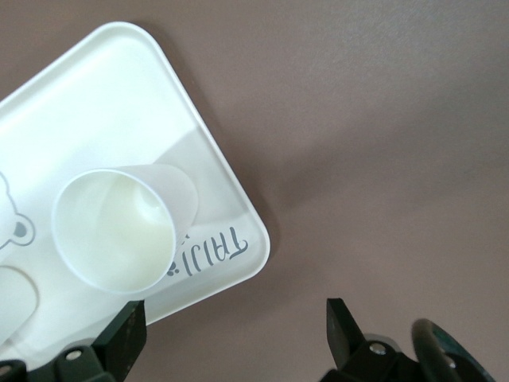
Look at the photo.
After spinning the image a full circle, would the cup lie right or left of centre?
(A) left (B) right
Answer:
A
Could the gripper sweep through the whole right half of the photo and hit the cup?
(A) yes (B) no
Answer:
B
